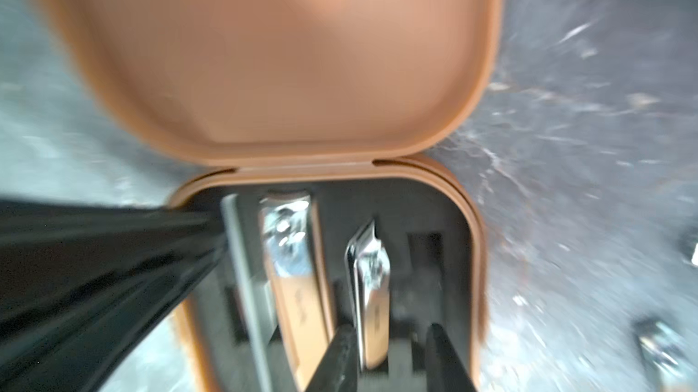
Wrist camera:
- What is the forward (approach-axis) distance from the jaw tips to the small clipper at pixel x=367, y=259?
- Still 1.1 inches.
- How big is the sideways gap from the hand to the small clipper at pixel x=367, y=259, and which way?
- Something like 0.4 inches left.
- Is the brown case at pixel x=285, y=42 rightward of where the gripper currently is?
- No
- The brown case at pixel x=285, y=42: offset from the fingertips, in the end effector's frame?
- Go 1.4 inches left, 3.1 inches up and 1.7 inches forward.
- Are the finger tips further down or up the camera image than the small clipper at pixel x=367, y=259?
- The finger tips are further down in the camera image.
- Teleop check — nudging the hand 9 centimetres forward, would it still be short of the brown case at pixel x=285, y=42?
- No
